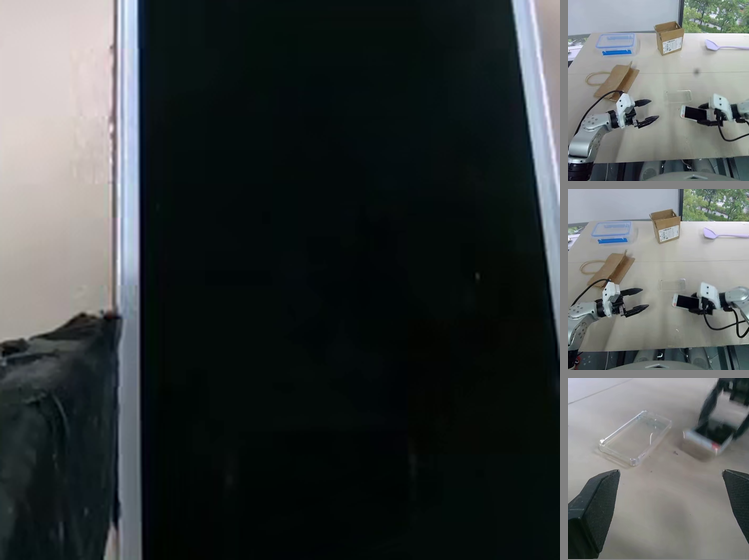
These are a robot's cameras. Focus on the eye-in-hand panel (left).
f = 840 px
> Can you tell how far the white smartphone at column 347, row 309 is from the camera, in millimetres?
99 mm
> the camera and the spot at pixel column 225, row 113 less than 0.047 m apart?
no
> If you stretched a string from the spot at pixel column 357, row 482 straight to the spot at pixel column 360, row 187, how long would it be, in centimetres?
3.6 cm
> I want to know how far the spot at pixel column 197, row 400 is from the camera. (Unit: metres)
0.096 m
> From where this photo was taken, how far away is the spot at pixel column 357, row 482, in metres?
0.093 m
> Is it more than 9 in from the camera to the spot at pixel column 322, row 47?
no
